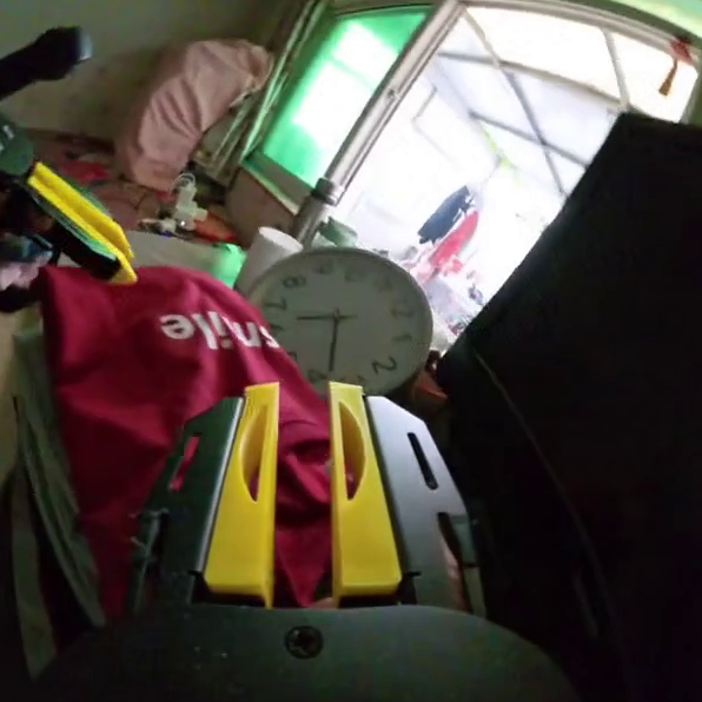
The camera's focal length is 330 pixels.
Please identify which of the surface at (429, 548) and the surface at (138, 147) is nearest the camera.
Pretty sure it's the surface at (429, 548).
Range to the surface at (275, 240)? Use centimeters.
The camera is 71.9cm from the surface at (275, 240).
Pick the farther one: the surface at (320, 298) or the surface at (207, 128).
Looks like the surface at (207, 128).
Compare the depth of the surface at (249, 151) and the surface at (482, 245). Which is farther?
The surface at (482, 245) is the more distant one.
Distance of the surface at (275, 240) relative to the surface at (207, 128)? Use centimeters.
I get 101.9cm.
